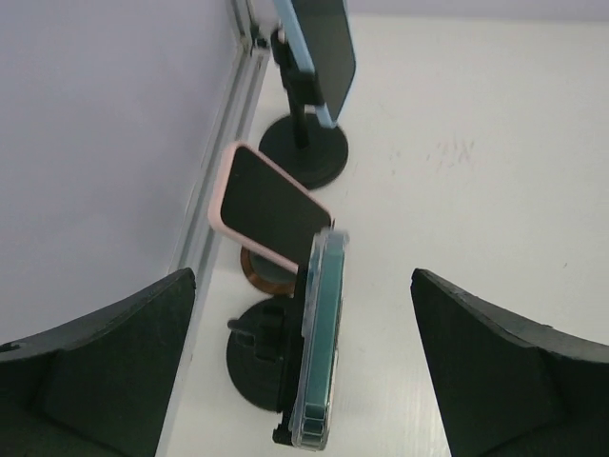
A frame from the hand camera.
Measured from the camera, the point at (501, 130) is 46.2 centimetres away.
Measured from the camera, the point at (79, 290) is 32.9 centimetres away.
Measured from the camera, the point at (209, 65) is 51.7 centimetres away.
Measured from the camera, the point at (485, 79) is 49.5 centimetres away.
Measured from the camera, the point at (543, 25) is 52.3 centimetres away.
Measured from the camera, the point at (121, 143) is 35.8 centimetres away.
